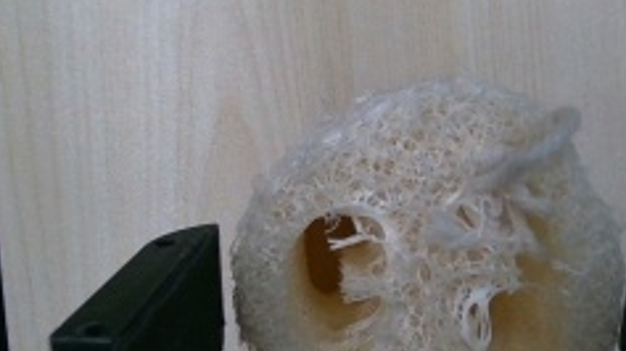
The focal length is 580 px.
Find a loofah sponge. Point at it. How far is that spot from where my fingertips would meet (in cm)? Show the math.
Where the fingertips would meet: at (411, 249), depth ≈ 11.2 cm
Loofah sponge: at (426, 265), depth ≈ 8.9 cm
Ahead = object depth - fingertip depth = 8.9 - 11.2 = -2.3 cm
Right of the fingertips ≈ 0.0 cm
Down from the fingertips ≈ 0.1 cm
Total distance = √(ahead² + right² + down²) = √((-2.3)² + 0.0² + 0.1²) = 2.3 cm
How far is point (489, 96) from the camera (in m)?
0.086
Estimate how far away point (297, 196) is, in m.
0.089
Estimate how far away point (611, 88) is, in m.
0.168
